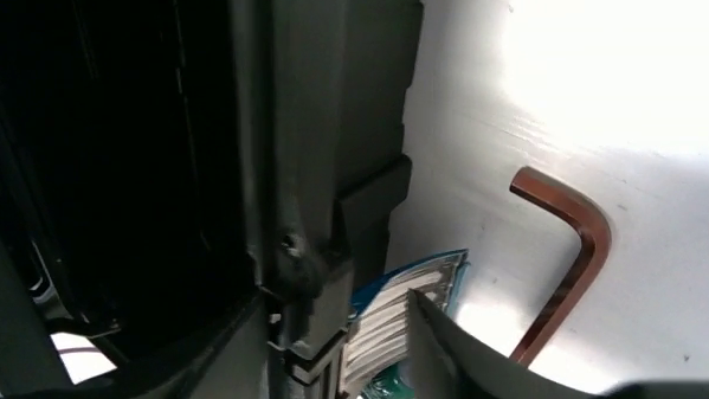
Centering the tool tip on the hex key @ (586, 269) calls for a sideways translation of 10 cm to the right.
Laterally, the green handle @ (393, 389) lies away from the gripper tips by 3 cm to the right.
